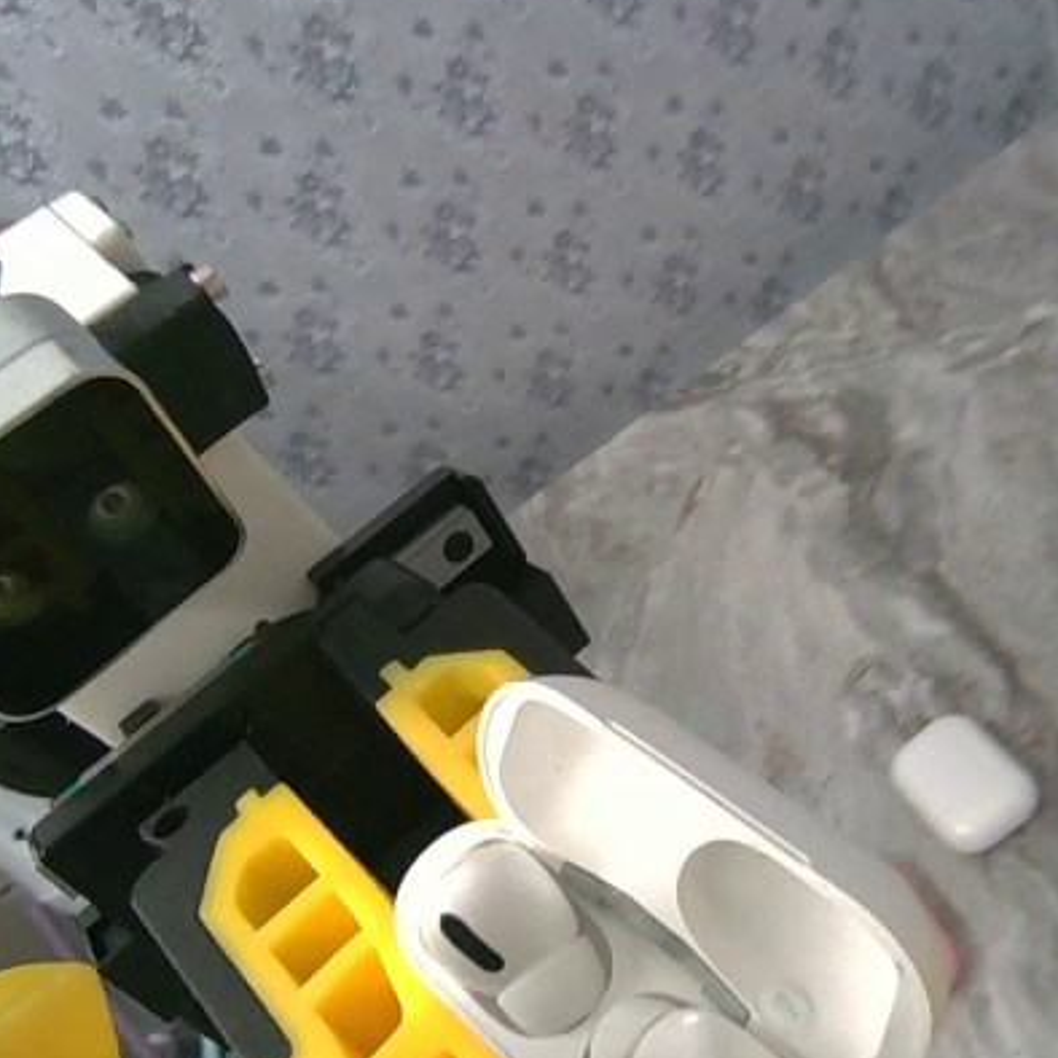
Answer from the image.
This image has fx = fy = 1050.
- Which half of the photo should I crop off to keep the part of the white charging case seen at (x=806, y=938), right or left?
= left
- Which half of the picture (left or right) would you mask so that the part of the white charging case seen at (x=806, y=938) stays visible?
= left
